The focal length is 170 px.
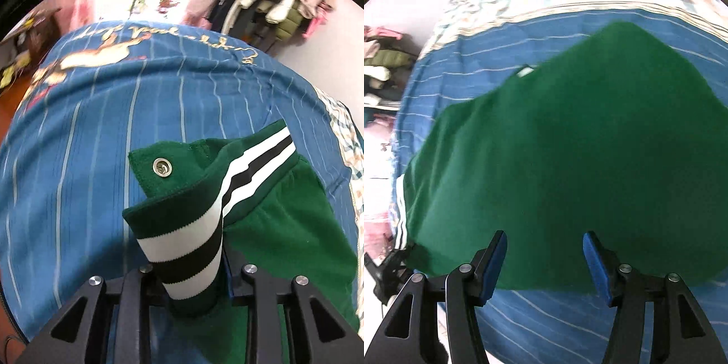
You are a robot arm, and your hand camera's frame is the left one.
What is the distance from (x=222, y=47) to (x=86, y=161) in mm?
411

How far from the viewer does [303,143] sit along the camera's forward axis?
0.294 metres

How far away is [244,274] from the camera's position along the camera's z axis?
69 millimetres

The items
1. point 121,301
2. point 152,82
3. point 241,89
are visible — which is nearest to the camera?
point 121,301

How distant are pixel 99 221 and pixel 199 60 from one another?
300 mm

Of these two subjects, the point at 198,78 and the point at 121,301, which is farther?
the point at 198,78

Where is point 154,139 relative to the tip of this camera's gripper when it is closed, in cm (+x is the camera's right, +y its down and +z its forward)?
(-4.1, -8.6, 5.1)

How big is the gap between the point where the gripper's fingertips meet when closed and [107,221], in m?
0.075

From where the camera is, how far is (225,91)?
0.860 ft

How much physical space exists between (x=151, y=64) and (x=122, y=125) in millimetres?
123

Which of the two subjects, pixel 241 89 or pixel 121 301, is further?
pixel 241 89

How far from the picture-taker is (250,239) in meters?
0.137

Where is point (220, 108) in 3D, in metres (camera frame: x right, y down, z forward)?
(0.056, -0.113, 0.239)

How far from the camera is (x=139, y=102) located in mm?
186

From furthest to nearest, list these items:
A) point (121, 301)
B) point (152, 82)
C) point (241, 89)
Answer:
point (241, 89)
point (152, 82)
point (121, 301)

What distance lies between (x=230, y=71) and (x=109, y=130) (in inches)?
10.68

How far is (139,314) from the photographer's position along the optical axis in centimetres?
4.8

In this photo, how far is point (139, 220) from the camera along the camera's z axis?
59 mm

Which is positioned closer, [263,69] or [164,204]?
[164,204]

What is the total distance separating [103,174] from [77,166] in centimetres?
2.9

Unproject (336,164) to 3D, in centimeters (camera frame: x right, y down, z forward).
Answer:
(43.0, -5.5, 33.5)

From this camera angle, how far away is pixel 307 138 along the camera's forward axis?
1.020 feet

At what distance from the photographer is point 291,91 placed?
0.361 metres

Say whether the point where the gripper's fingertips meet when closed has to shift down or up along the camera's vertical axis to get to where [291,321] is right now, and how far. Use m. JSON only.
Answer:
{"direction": "down", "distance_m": 0.020}

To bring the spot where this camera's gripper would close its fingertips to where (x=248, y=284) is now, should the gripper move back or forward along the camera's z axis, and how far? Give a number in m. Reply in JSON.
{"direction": "back", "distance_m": 0.063}

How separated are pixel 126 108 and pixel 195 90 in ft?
0.377

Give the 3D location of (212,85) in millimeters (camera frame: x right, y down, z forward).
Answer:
(48, -165, 254)
